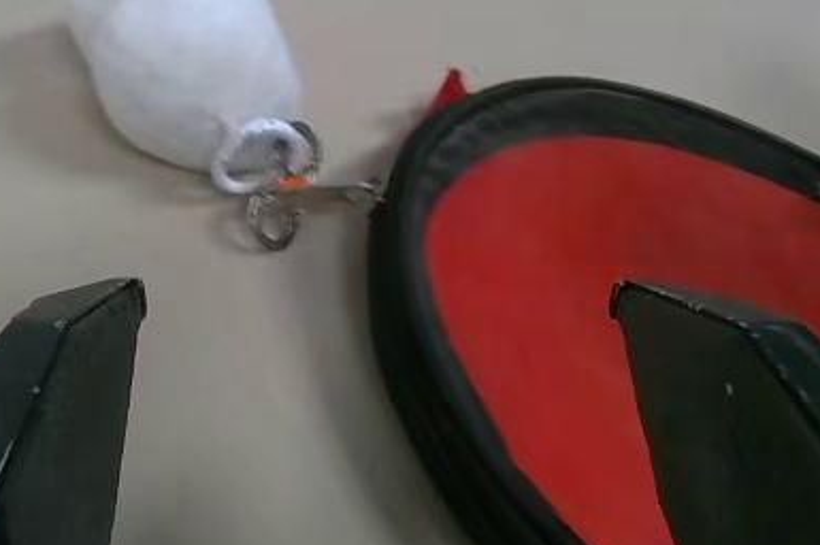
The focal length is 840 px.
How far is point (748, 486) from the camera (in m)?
0.07
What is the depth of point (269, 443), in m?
0.16
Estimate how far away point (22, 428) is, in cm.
6.5
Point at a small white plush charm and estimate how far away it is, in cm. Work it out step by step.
Position in the image: (177, 35)
Edges: (101, 95), (276, 22)
Size in the image = √((276 − 101)² + (95 − 22)²) = 190 px
Real size ≈ 4.3 cm
Depth = focal length × real size ÷ size in the image = 840 × 4.3 ÷ 190 = 19.0 cm
